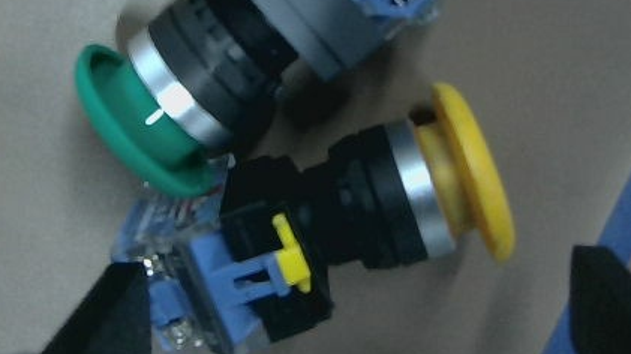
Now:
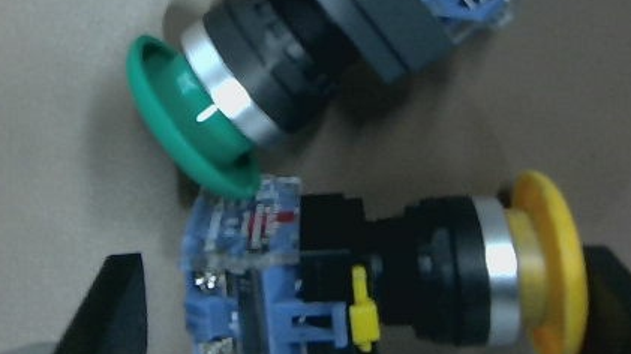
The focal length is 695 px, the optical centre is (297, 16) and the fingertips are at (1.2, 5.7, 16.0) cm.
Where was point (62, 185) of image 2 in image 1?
[12, 184]
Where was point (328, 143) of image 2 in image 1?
[276, 143]
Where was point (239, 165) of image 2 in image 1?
[188, 166]
